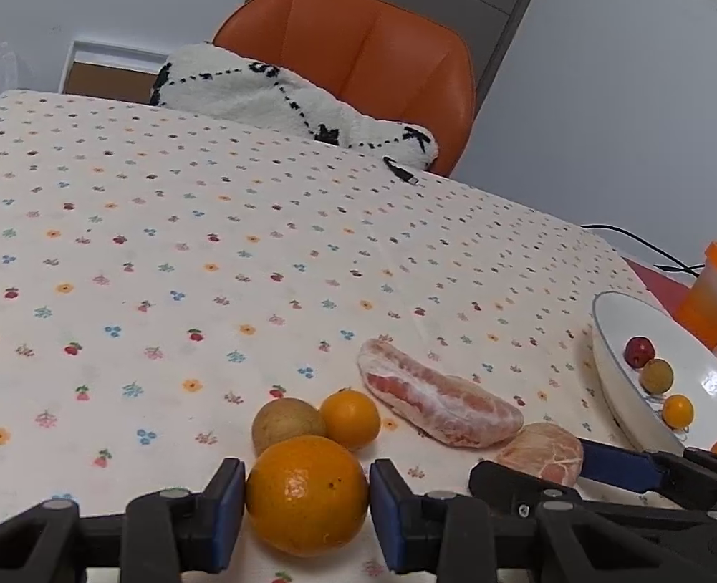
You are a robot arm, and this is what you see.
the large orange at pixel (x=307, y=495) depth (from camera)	0.14 m.
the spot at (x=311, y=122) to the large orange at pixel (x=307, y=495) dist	0.77 m.
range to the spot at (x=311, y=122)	0.83 m.
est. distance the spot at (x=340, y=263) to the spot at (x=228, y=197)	0.09 m.
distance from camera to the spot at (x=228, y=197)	0.35 m.
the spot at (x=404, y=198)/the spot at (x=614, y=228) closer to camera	The spot at (x=404, y=198).
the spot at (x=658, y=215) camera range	1.10 m.
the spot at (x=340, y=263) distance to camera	0.33 m.
